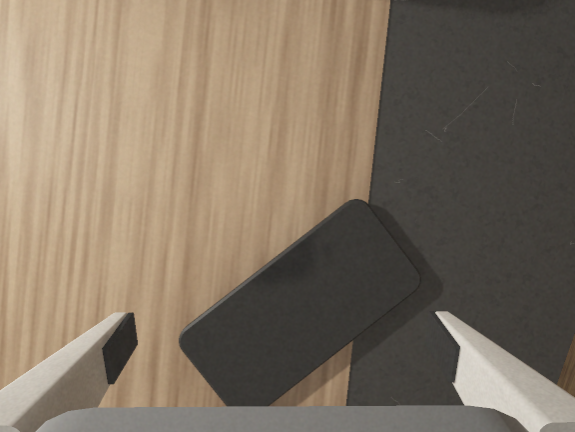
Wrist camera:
Input: depth of the phone @ [300, 308]
Roughly is fine. Tell me briefly.
Output: Close to 24 cm.
Input: How far back from the lens is pixel [149, 141]? Roughly is fine. Answer in a sentence.
Output: The camera is 24 cm from pixel [149, 141].
Input: How far away does pixel [449, 11] sit from the point where this was shot? Roughly is fine. Answer in a sentence.
Output: I'd estimate 24 cm.
Input: So how far is the phone @ [300, 308] from pixel [149, 141]? Roughly is fine. Answer in a sentence.
Output: They're about 15 cm apart.
Input: From the camera, how far is pixel [217, 42]? Roughly is fine. Answer in a sentence.
Output: It's 24 cm away.
